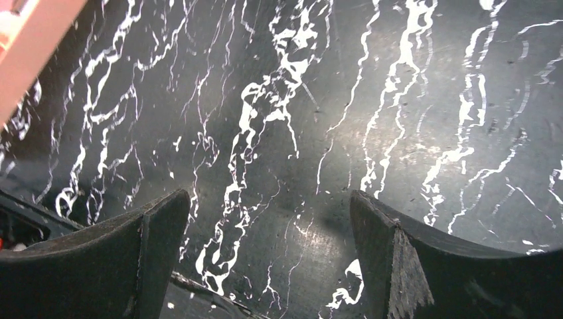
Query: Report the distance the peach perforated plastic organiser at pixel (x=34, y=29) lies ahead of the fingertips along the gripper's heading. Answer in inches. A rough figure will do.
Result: 10 in.
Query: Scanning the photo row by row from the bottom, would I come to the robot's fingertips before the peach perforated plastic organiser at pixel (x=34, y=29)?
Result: Yes.
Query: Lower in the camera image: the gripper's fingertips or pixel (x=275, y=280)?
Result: Pixel (x=275, y=280).
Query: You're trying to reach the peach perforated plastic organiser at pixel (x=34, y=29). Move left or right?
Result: Left.
